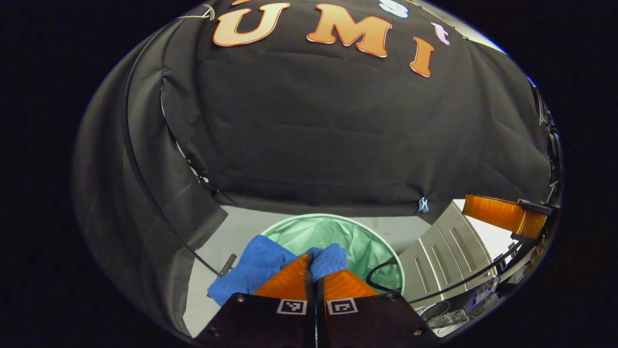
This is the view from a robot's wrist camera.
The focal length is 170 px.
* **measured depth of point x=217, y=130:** 66.0 cm
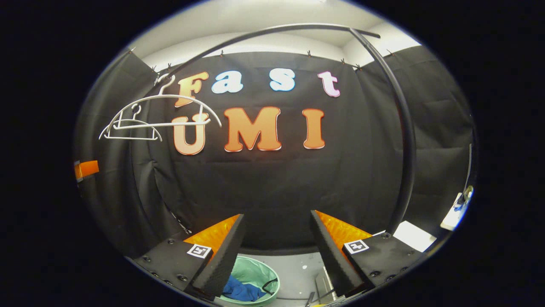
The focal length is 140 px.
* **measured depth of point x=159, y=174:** 80.4 cm
